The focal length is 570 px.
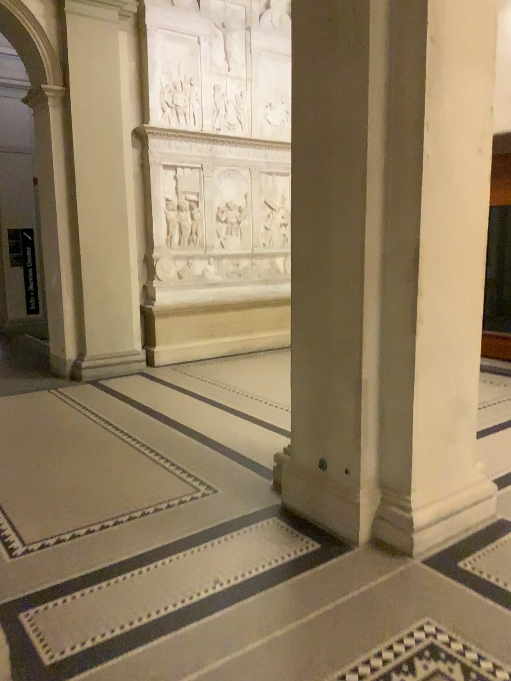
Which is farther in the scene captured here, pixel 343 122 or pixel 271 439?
pixel 271 439

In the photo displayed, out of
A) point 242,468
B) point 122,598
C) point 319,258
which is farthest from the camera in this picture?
point 242,468

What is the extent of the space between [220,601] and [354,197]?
1908 mm

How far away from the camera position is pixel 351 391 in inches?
113

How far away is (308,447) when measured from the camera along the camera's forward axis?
3.16 meters

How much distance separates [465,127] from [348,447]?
167cm

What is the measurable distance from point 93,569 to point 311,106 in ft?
8.15

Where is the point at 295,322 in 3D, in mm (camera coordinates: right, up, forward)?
(227, 62, 3148)

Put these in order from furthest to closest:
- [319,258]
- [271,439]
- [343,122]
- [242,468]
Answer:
[271,439] → [242,468] → [319,258] → [343,122]

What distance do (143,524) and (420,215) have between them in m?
2.14

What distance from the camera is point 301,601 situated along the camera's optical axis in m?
2.40

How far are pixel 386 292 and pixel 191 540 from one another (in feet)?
5.22

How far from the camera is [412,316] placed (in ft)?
9.06

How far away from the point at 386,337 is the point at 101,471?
6.89ft

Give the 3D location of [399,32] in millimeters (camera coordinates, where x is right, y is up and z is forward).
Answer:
(661, 1375, 2594)

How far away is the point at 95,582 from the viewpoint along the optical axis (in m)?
2.55

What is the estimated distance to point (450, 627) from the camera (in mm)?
2225

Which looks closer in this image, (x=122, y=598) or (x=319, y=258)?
(x=122, y=598)

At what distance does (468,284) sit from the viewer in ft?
9.73

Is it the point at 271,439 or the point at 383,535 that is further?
the point at 271,439

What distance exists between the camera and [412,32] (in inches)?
102

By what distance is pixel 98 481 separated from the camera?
3.60 m

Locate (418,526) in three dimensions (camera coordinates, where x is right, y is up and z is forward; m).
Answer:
(0.81, -0.96, 2.81)
